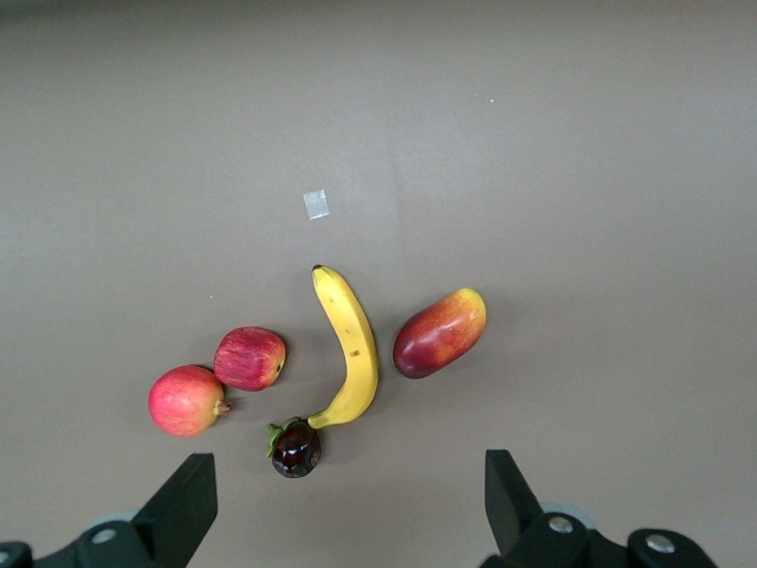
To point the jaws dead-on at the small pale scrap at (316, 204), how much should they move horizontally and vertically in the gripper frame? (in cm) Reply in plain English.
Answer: To line the gripper up with the small pale scrap at (316, 204) in its own frame, it should move 6.6cm to the left and 12.8cm up.
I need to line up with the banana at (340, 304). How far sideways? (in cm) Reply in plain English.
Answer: The arm's lateral step to align the jaws with the banana at (340, 304) is 3.7cm to the left.
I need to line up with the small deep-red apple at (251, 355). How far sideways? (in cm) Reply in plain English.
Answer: The arm's lateral step to align the jaws with the small deep-red apple at (251, 355) is 13.0cm to the left.
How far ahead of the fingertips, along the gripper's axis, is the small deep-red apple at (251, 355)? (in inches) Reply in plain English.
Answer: Ignoring sideways offset, the small deep-red apple at (251, 355) is ahead of the fingertips along the approach axis by 12.7in.
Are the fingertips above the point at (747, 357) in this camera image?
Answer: No.
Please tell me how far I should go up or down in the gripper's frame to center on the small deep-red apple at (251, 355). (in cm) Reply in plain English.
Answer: In gripper coordinates, the vertical correction needed to align with the small deep-red apple at (251, 355) is 3.7cm down.
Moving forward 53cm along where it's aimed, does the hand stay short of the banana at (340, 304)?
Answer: No
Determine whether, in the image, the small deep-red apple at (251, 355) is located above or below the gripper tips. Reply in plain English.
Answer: In the image, the small deep-red apple at (251, 355) is above the gripper tips.
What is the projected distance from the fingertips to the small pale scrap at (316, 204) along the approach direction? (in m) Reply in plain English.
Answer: The small pale scrap at (316, 204) lies ahead of the gripper tips, along the gripper axis, by 0.378m.
